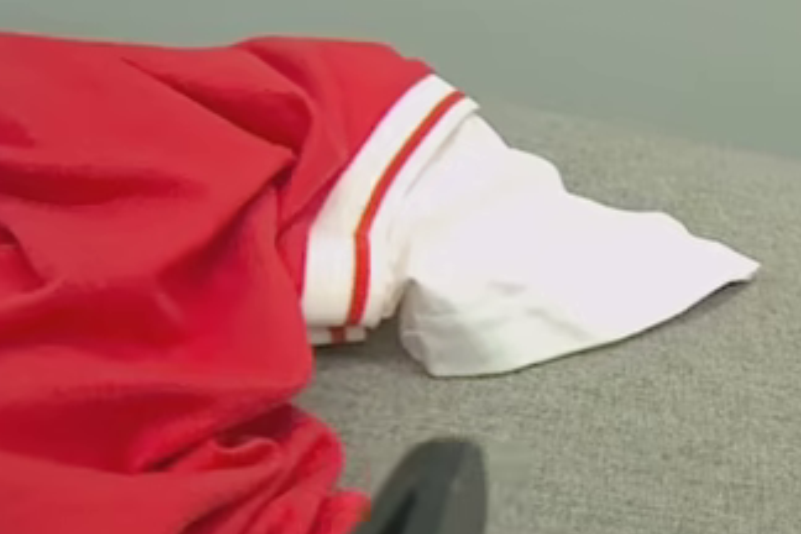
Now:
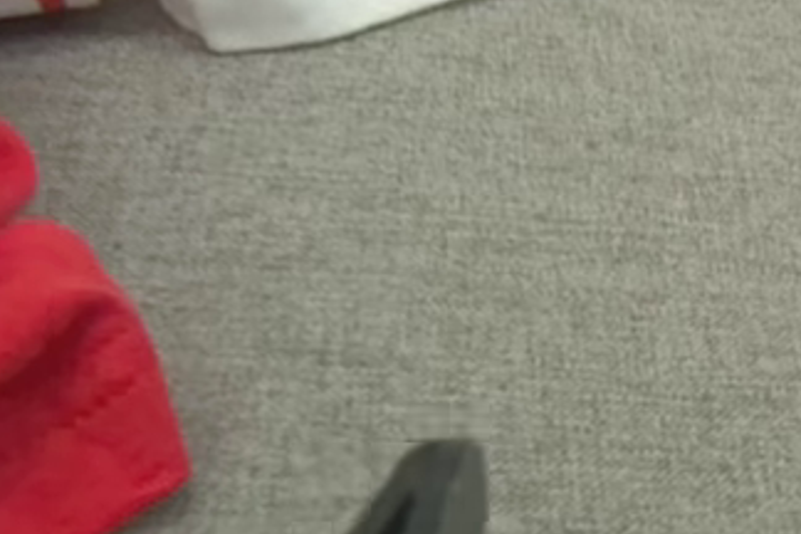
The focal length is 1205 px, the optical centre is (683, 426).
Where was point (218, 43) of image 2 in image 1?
[435, 371]
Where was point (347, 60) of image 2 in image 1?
[514, 387]
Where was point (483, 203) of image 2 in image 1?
[593, 491]
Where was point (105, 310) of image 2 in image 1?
out of view
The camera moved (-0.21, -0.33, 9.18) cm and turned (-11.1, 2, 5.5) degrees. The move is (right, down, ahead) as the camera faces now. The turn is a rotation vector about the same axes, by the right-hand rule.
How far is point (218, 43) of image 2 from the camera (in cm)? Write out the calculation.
Match in image 1: (435, 371)
Lens distortion: small
Corrected for the turn = (435, 371) rotated by (11.1, -2, -5.5) degrees = (368, 158)
Disparity in x = 368 - 218 = 150 px
Pixels from centre = 368 - 683 = -315 px
Depth = (focal length * move right - pixels from centre * move ahead) / disparity = (1205 * (-0.21) - (-315) * 9.18) / 150 = (-253.05 - (-2891.7)) / 150 = 2638.65 / 150 = 17.6 cm
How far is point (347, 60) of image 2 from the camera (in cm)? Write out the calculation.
Match in image 1: (514, 387)
Lens distortion: small
Corrected for the turn = (514, 387) rotated by (11.1, -2, -5.5) degrees = (452, 167)
Disparity in y = 167 - 60 = 107 px
Pixels from centre = 167 - 426 = -259 px
Depth = (focal length * move down - pixels from centre * move ahead) / disparity = (1205 * (-0.33) - (-259) * 9.18) / 107 = (-397.65 - (-2377.62)) / 107 = 1979.97 / 107 = 18.5 cm
